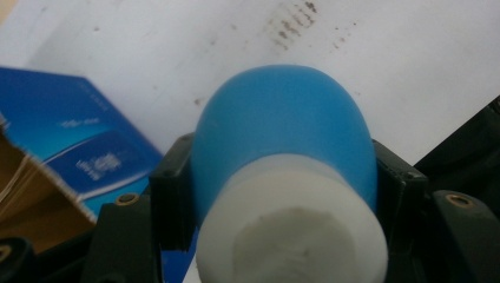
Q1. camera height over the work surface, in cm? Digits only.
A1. 33.2

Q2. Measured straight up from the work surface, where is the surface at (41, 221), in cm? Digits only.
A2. 10.6

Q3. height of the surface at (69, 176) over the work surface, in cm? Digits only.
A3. 15.2

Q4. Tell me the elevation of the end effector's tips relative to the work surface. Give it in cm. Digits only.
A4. 22.2

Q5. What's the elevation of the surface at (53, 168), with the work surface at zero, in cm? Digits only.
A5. 15.7

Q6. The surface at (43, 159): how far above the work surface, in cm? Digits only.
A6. 15.7

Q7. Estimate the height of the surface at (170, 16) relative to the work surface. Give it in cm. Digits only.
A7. 0.0

